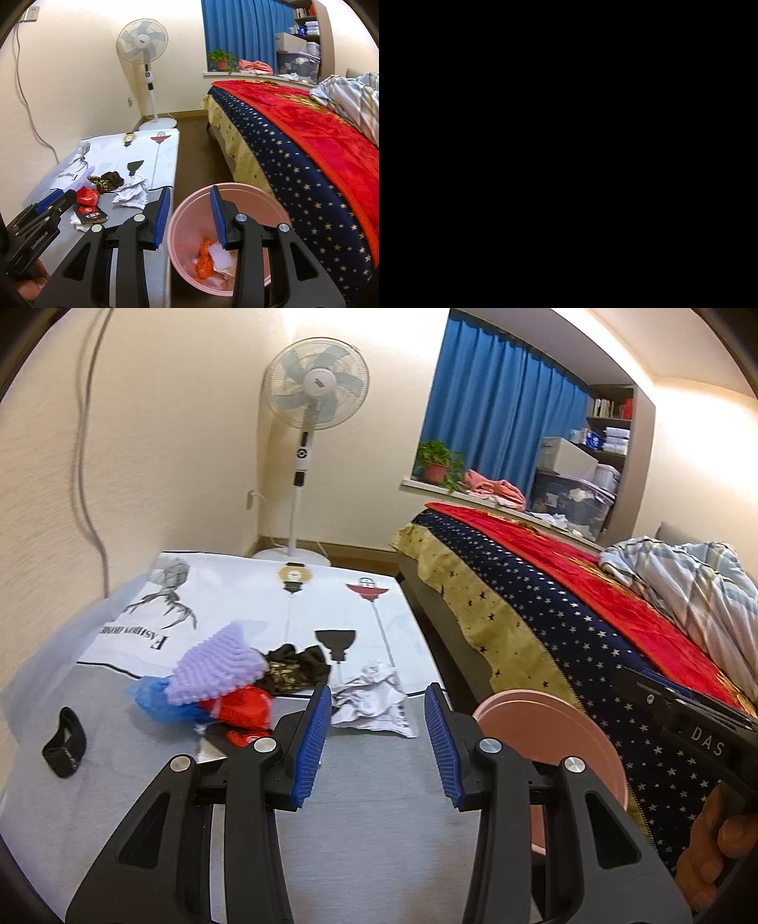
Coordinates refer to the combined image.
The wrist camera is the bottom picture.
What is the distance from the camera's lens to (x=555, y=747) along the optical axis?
0.36 meters

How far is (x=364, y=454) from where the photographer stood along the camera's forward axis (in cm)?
134.9

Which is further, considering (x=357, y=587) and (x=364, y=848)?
(x=357, y=587)

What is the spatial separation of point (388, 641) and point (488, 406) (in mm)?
2423

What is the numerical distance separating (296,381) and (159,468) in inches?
31.74

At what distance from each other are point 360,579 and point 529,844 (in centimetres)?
52.4

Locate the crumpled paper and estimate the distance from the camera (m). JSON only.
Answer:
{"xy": [374, 703], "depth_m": 0.273}

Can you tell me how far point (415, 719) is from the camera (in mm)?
289

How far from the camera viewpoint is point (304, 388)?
849mm

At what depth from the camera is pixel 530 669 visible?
46.7cm

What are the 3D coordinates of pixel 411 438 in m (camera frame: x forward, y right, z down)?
(1.347, 0.175, -0.958)

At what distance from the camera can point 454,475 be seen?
5.663ft

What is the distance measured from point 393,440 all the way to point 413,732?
1492 mm

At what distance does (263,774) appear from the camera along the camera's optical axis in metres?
0.07

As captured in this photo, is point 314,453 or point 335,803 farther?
point 314,453

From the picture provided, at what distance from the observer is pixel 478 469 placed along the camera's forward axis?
2.04m

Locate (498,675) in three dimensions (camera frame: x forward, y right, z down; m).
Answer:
(0.521, 0.229, 0.110)

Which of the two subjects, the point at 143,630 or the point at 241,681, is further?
the point at 143,630
